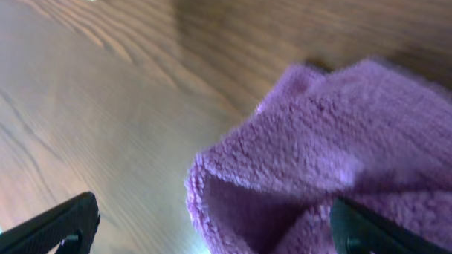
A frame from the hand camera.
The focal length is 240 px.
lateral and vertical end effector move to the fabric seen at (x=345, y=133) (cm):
6 to the right / 2 up
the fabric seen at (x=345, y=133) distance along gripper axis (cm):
2
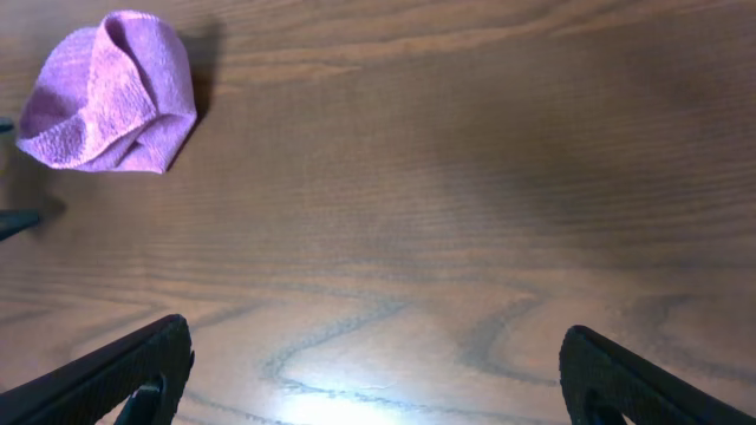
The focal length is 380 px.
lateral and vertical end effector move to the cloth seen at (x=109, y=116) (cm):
20 to the left / 2 up
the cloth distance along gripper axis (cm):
22
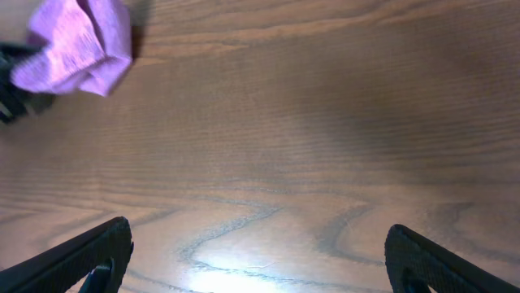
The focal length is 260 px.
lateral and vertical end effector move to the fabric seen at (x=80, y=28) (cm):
20 to the left / 7 up
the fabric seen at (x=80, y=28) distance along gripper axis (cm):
24
